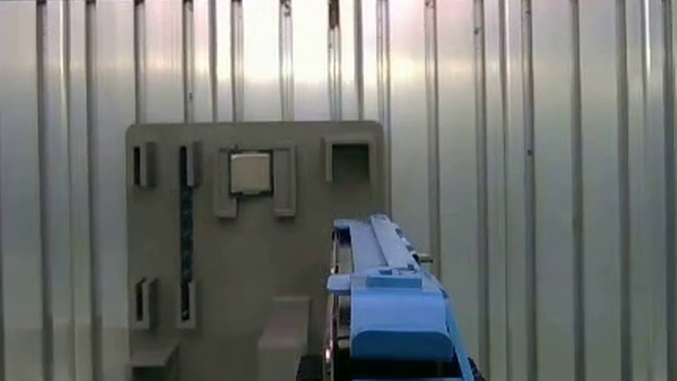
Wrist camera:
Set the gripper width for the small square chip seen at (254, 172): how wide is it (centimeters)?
3.2 cm

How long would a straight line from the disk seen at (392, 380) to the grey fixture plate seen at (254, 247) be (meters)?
0.401 m

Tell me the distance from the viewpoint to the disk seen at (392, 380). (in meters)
0.114 m

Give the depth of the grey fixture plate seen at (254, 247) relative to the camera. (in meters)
0.504 m

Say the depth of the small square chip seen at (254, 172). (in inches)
19.6 in

